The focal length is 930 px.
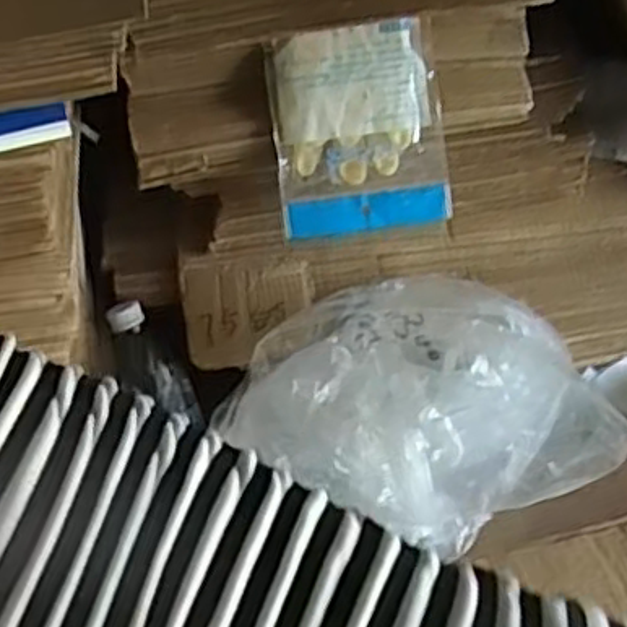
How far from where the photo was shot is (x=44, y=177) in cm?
65.5

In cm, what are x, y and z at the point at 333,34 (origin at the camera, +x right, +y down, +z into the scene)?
(1.6, -22.4, 73.5)

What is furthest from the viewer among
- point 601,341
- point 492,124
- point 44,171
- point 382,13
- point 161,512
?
point 601,341

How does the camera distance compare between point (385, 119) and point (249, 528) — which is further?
point (385, 119)

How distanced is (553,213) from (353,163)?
20.6 cm

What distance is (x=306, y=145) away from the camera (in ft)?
2.501

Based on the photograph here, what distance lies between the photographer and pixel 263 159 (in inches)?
31.66

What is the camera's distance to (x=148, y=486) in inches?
10.50

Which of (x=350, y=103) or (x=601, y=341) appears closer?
(x=350, y=103)

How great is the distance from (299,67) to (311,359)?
0.237 m

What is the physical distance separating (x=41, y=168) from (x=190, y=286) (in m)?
0.220

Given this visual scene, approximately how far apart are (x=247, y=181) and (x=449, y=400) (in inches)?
10.16

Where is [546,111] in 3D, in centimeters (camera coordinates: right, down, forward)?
(21.4, -18.6, 83.8)

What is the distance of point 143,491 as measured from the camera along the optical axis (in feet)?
0.872

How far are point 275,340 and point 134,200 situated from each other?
0.189m

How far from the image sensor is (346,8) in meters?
0.723

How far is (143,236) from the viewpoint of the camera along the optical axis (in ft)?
2.854

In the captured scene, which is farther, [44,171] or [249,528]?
[44,171]

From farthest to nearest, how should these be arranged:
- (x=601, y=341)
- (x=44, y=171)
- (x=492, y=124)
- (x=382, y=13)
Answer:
(x=601, y=341)
(x=492, y=124)
(x=382, y=13)
(x=44, y=171)

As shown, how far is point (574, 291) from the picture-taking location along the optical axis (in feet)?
2.894

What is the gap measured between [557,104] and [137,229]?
0.405 m

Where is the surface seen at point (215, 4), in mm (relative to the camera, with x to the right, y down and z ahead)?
(-77, -243, 717)

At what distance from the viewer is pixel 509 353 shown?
0.767 m
